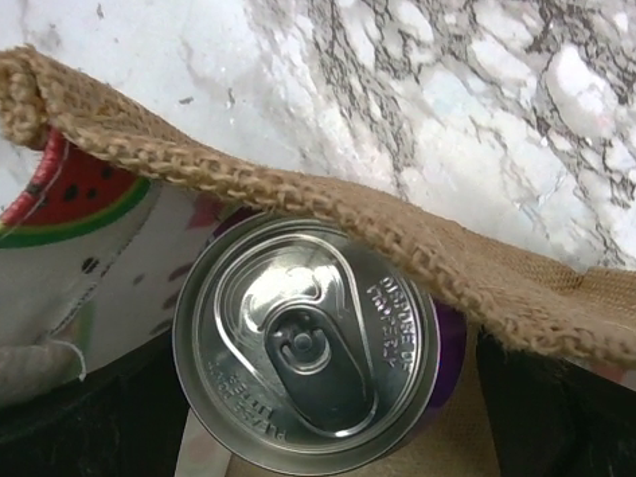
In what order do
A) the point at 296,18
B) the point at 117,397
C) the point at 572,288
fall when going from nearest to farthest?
1. the point at 117,397
2. the point at 572,288
3. the point at 296,18

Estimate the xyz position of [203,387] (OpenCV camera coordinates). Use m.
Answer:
(-0.023, 0.030, 0.107)

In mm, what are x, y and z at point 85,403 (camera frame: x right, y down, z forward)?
(-39, 28, 90)

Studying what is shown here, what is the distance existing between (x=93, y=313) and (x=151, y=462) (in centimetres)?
3.7

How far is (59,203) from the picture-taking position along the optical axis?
82 millimetres

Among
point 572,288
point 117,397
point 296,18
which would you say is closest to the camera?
point 117,397

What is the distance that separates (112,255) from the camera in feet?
0.32

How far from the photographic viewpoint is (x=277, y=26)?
0.23 m

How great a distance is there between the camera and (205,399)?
10.7 centimetres

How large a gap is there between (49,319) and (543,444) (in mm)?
91

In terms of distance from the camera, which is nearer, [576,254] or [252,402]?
[252,402]

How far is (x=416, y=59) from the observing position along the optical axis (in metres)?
0.22

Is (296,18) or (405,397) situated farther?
(296,18)

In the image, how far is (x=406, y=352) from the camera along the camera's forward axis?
0.10m

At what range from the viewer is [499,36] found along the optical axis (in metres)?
0.21

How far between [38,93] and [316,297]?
5.6 cm

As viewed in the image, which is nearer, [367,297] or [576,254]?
[367,297]

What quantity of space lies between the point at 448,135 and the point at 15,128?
170mm

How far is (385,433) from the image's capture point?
0.10 metres

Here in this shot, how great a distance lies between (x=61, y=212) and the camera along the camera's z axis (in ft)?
0.27

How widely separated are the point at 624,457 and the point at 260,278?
0.07 m

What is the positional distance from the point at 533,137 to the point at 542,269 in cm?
5.4

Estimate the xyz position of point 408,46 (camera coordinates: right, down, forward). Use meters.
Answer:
(0.037, -0.079, 0.219)
